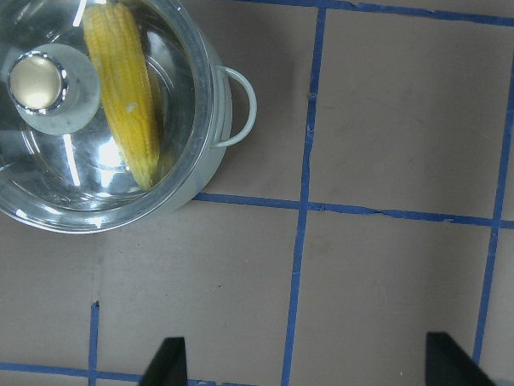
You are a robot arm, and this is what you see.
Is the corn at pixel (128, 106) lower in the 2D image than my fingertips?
no
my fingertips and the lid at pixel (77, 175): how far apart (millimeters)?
331
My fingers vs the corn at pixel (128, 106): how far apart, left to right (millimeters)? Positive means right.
-153
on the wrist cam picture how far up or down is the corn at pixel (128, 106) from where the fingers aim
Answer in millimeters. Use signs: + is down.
-128
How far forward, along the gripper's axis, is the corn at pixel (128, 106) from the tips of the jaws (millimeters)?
234
